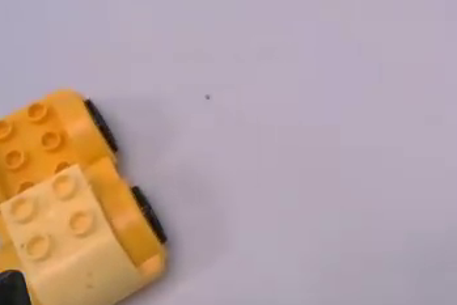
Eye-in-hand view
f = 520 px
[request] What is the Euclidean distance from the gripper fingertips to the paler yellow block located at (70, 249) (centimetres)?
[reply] 11.4 cm.
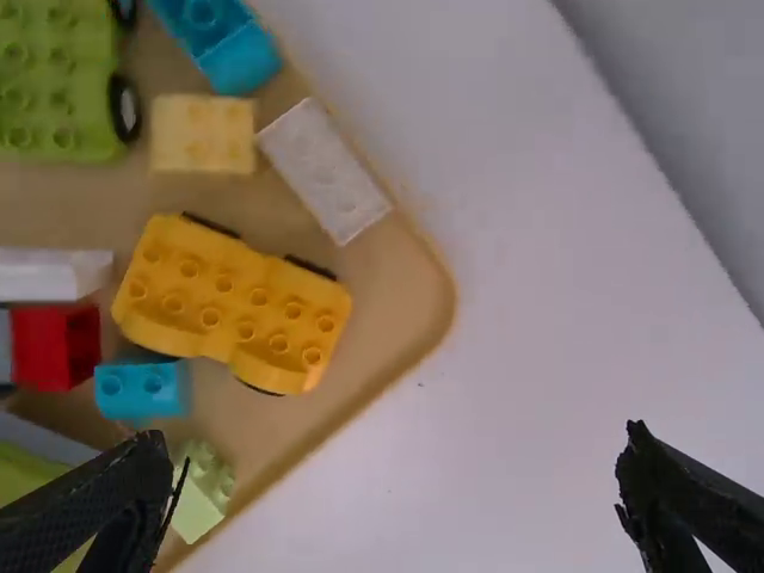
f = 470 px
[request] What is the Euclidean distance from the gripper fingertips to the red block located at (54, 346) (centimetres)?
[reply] 16.8 cm.
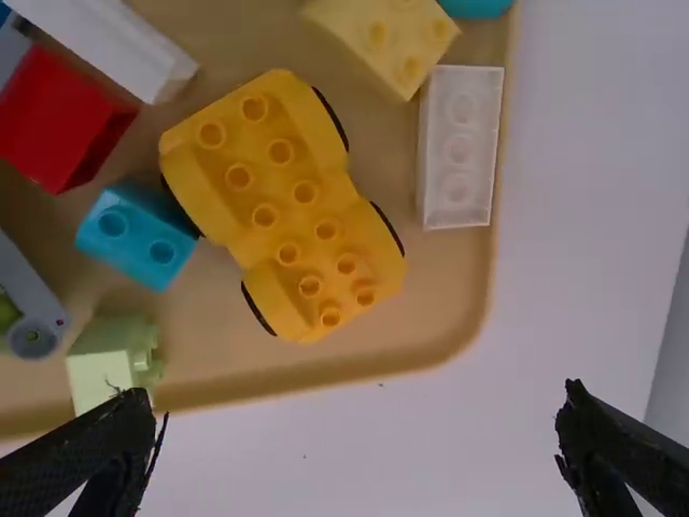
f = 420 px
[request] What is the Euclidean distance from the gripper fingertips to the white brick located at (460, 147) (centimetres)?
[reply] 12.1 cm.
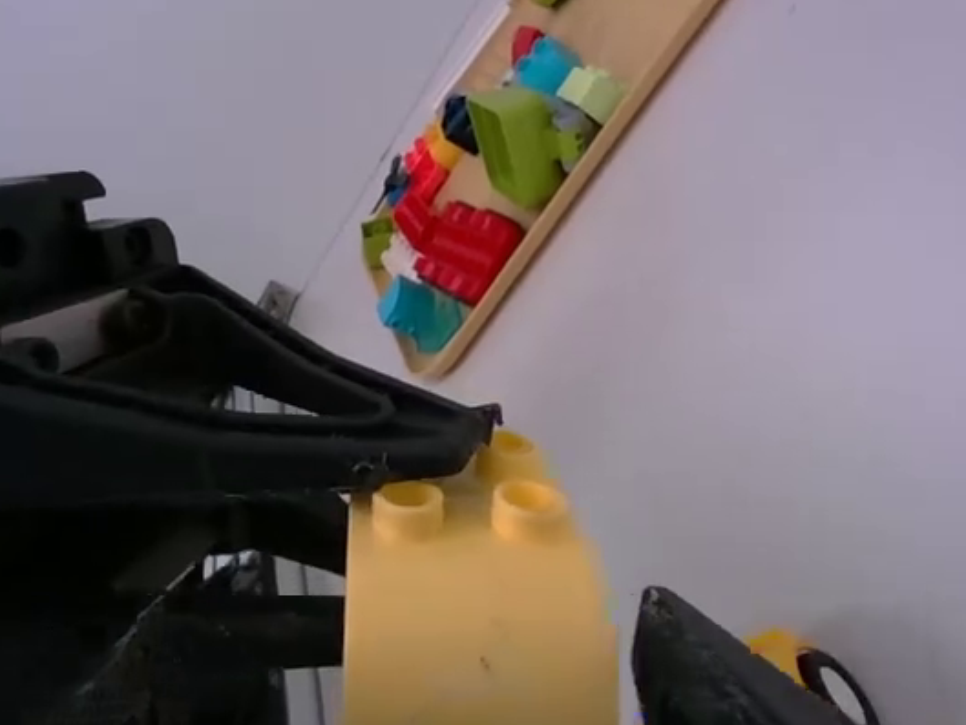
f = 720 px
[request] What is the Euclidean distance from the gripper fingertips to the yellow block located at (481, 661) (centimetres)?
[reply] 1.7 cm.
